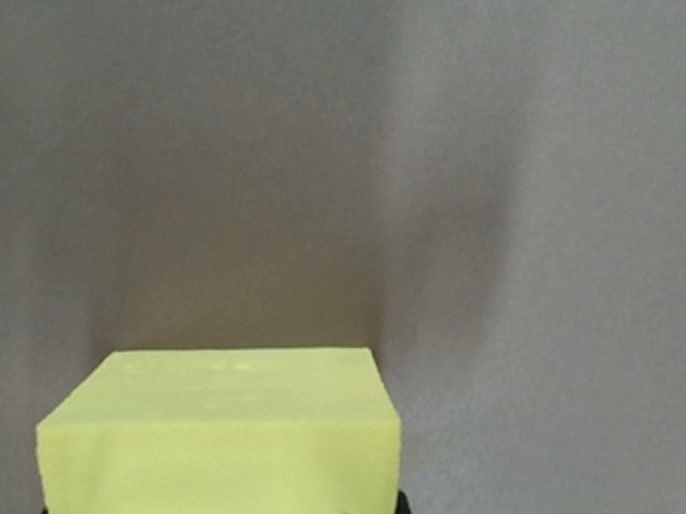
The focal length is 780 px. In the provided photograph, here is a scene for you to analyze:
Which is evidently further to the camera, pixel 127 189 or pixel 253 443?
pixel 127 189

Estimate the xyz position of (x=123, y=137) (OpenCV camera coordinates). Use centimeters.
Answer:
(-5.1, -2.8, 17.7)

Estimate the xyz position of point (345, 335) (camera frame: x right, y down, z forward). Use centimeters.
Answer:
(0.0, 1.9, 18.7)

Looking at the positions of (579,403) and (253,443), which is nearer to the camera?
(253,443)

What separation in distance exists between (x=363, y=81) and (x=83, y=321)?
0.287 feet

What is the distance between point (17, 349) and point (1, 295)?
0.01 meters

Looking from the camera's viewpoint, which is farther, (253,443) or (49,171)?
(49,171)

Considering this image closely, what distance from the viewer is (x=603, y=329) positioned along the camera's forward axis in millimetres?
189

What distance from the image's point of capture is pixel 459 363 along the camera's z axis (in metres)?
0.19

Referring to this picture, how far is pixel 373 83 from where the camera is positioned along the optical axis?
0.581 ft

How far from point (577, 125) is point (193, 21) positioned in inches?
3.55

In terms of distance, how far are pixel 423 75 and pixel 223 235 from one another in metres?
0.06

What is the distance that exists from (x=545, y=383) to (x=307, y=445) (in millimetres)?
79

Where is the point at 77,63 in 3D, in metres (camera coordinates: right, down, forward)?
(-0.061, -0.045, 0.173)

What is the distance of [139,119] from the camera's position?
17.6 centimetres

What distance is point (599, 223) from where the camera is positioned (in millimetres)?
184

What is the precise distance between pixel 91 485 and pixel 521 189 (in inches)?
4.46

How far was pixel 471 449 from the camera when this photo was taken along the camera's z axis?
193mm

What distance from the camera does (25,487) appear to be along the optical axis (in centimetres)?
19.0

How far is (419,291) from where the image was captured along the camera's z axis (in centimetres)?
18.6

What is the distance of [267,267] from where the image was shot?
0.18 meters
